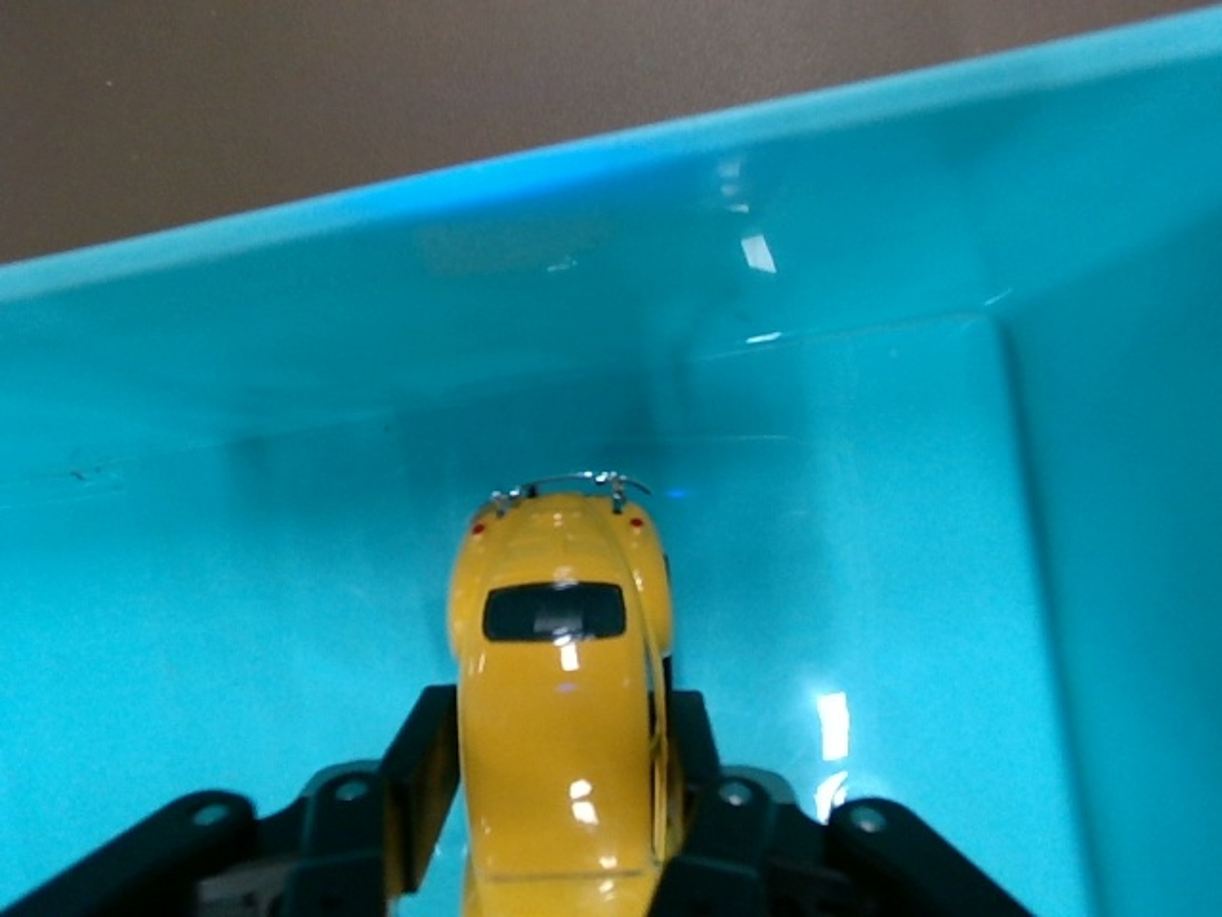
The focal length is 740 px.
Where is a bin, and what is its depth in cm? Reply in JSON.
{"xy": [860, 383], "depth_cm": 17.4}
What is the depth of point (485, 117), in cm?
18.4
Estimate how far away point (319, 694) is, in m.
0.190
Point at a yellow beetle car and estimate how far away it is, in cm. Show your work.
Pixel: (562, 717)
Edge pixels: (457, 703), (670, 692)
Apparent size = sqrt((670 - 457)^2 + (703 - 692)^2) = 213 px
Physical size: about 4.0 cm
Depth = focal length * physical size / apparent size = 740 * 4.0 / 213 = 13.9 cm
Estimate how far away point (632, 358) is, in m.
0.177
